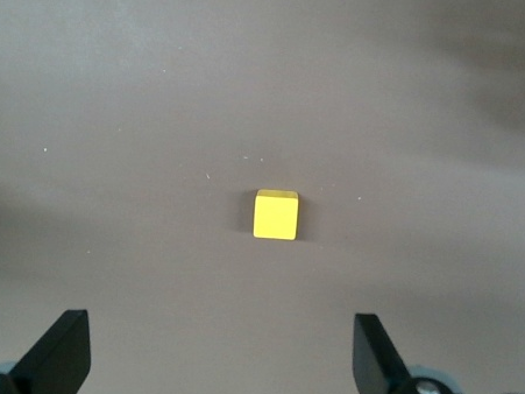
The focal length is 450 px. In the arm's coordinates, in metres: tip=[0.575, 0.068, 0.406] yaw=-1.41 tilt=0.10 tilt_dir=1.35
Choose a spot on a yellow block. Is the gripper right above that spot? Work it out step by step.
Yellow block: pixel (277, 205)
Where the gripper would land: (274, 182)
Gap right in the image ≈ 0.005 m
Gap up in the image ≈ -0.020 m
Image right, in the arm's axes = (cos(yaw), sin(yaw)) = (cos(-1.41), sin(-1.41)) = (0.160, -0.987)
Image up, in the arm's axes = (-sin(yaw), cos(yaw)) = (0.987, 0.160)
Move = gap right · image right + gap up · image up = 0.005 · (0.160, -0.987) + (-0.020) · (0.987, 0.160) = (-0.019, -0.008) m
Goal = tip + move = (0.575, 0.068) + (-0.019, -0.008) = (0.556, 0.060) m
Length of the move = √((-0.019)² + (-0.008)²) = 0.021 m
Lined up (within 0.02 m)? 0.021 ≥ 0.02, so no
